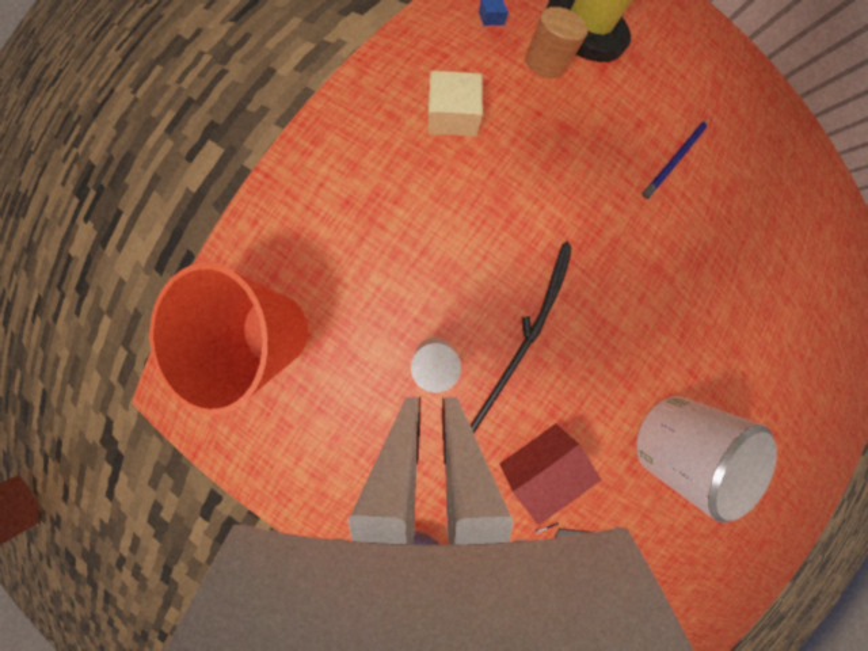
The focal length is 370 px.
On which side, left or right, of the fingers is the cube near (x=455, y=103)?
Hmm, right.

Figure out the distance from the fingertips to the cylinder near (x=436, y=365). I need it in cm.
About 7.0 cm.

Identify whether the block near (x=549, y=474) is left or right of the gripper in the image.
Right, judging by the image.

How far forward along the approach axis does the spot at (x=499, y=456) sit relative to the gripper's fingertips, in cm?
10.3 cm along the approach axis.

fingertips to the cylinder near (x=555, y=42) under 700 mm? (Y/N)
Y.

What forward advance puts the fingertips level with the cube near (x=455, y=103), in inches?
Approx. 4.9 in.

